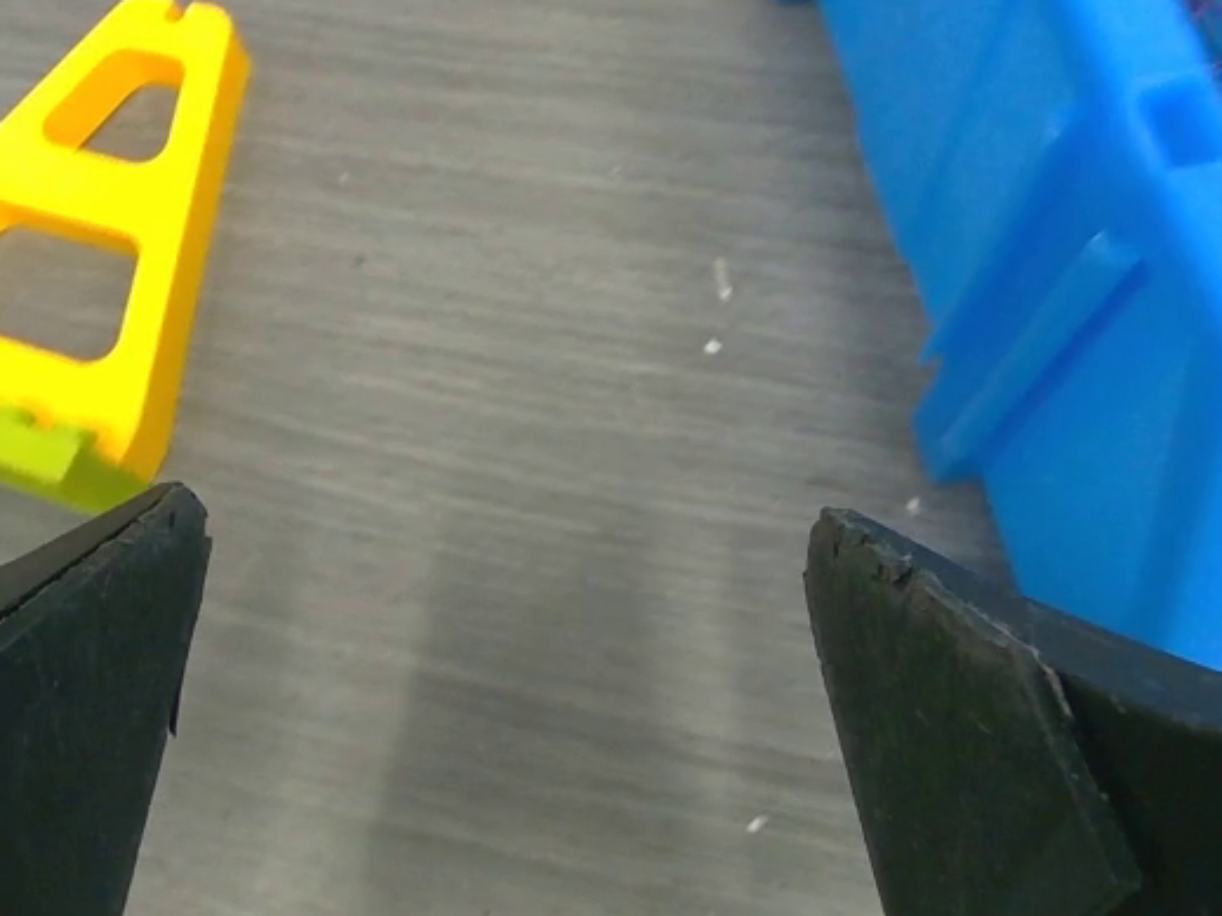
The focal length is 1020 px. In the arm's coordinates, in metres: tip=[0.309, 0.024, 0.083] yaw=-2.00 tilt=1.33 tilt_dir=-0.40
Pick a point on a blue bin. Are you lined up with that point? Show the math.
Blue bin: pixel (1173, 361)
Going straight down, the gripper lands at: (543, 641)
Gap right in the image ~ 0.084 m
Gap up in the image ~ 0.009 m
Image right, in the arm's axes = (cos(yaw), sin(yaw)) = (cos(-2.00), sin(-2.00)) = (-0.416, -0.909)
Image up, in the arm's axes = (-sin(yaw), cos(yaw)) = (0.909, -0.416)
Move = gap right * image right + gap up * image up = 0.084 * (-0.416, -0.909) + 0.009 * (0.909, -0.416) = (-0.027, -0.080) m
Goal = tip + move = (0.309, 0.024) + (-0.027, -0.080) = (0.282, -0.056) m
Distance to move = sqrt((-0.027)**2 + (-0.080)**2) = 0.084 m
Lined up (within 0.02 m)? 0.084 >= 0.02, so no
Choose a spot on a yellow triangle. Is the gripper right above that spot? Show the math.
Yellow triangle: pixel (29, 182)
Going straight down, the gripper lands at: (543, 641)
Gap right in the image ~ -0.125 m
Gap up in the image ~ 0.113 m
Image right, in the arm's axes = (cos(yaw), sin(yaw)) = (cos(-2.00), sin(-2.00)) = (-0.416, -0.909)
Image up, in the arm's axes = (-sin(yaw), cos(yaw)) = (0.909, -0.416)
Move = gap right * image right + gap up * image up = -0.125 * (-0.416, -0.909) + 0.113 * (0.909, -0.416) = (0.155, 0.067) m
Goal = tip + move = (0.309, 0.024) + (0.155, 0.067) = (0.464, 0.091) m
Distance to move = sqrt(0.155**2 + 0.067**2) = 0.169 m
Lined up (within 0.02 m)? 0.169 >= 0.02, so no
